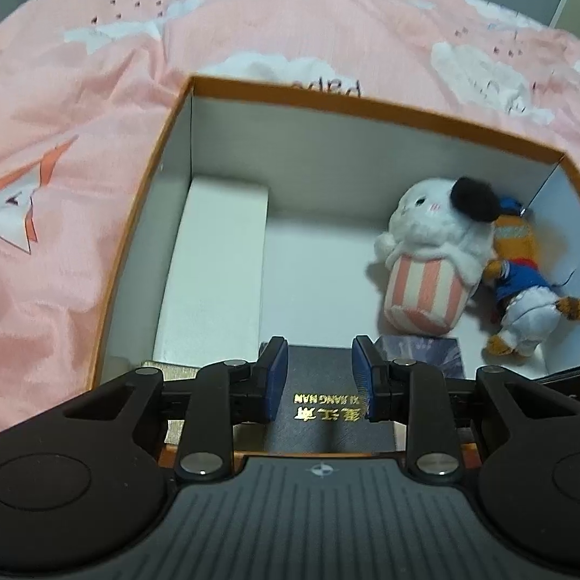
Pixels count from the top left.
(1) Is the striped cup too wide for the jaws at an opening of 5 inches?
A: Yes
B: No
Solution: B
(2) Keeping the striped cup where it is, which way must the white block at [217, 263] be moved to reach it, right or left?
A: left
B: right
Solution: B
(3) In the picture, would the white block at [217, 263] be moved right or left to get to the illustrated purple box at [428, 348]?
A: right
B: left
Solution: A
